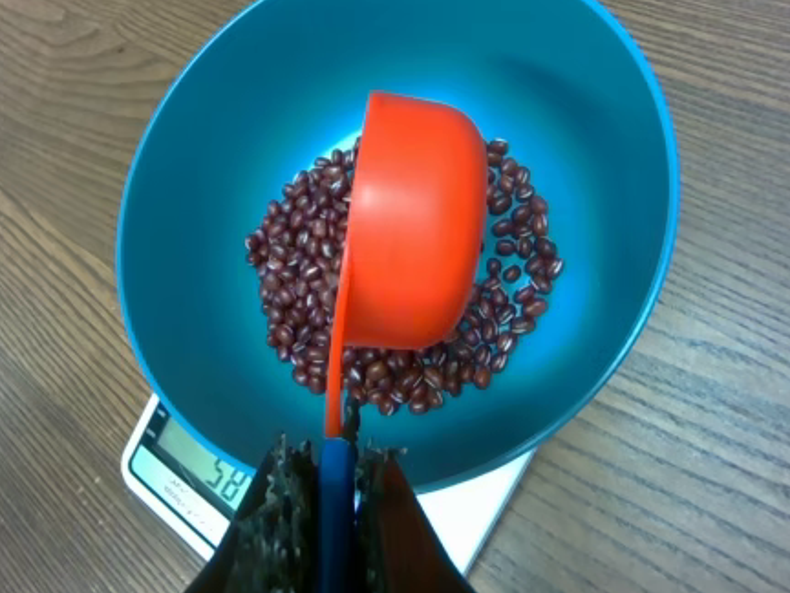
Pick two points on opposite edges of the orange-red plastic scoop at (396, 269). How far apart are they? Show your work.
True size: about 3.3 cm
Edges: (343, 262), (471, 281)
Size in the image = sqrt((471 - 343)^2 + (281 - 262)^2) = 129 px
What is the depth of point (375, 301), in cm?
14.3
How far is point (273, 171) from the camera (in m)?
0.245
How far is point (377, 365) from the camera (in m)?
0.212
